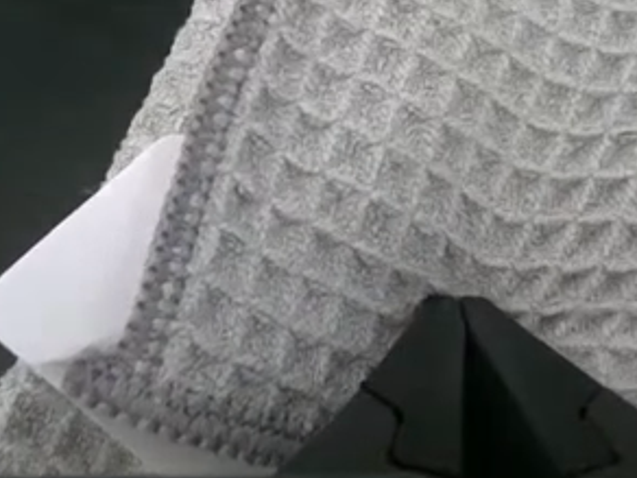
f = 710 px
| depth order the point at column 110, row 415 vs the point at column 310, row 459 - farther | the point at column 110, row 415 |
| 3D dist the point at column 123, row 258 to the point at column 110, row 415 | 2.2 cm |
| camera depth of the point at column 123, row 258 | 10.8 cm |
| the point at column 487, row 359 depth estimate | 8.3 cm |
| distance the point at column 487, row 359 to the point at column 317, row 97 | 5.3 cm |
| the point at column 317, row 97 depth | 11.4 cm |
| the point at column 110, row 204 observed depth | 11.0 cm |
